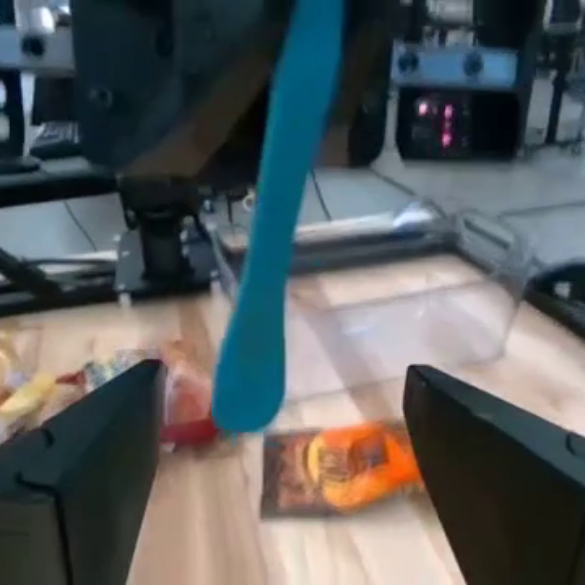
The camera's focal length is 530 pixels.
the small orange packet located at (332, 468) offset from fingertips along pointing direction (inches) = 8
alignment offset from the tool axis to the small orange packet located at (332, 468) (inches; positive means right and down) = [2, 7]
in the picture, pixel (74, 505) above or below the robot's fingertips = below
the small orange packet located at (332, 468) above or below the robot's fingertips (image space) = below
